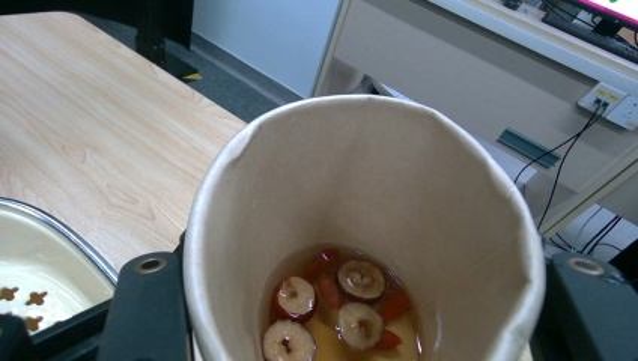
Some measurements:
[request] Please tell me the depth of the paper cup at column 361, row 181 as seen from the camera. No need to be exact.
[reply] 5 inches
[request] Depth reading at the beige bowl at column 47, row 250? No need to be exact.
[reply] 5 inches
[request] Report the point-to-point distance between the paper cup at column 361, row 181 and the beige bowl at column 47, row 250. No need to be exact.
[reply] 5 inches
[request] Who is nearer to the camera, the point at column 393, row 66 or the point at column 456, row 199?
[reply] the point at column 456, row 199
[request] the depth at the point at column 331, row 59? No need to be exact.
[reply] 57 inches
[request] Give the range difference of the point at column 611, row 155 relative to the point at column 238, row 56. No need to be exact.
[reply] -22 inches
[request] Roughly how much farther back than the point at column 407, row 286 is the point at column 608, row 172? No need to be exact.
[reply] 39 inches
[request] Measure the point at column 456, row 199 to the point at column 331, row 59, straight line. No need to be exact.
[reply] 57 inches
